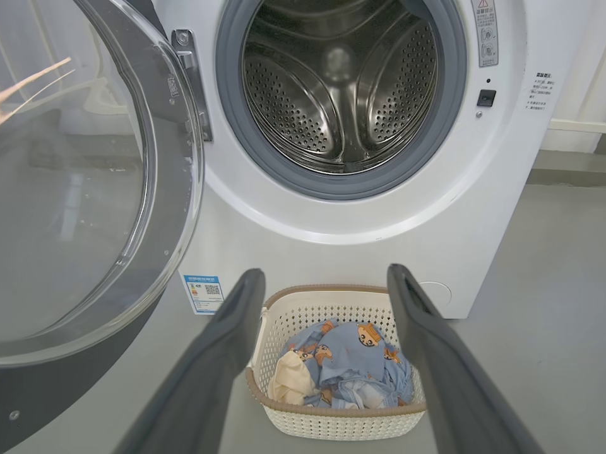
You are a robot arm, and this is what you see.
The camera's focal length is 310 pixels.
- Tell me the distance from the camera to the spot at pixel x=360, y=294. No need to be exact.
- It's 56 centimeters away.
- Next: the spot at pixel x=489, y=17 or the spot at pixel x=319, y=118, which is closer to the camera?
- The spot at pixel x=489, y=17, I think.
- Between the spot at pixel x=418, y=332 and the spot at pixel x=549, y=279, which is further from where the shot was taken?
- The spot at pixel x=549, y=279 is the farther one.
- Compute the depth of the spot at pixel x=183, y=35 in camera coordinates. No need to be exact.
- The depth is 38 centimeters.
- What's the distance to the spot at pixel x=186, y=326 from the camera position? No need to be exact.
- That's 67 centimeters.
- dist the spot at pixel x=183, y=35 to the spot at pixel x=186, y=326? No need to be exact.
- Around 53 centimeters.
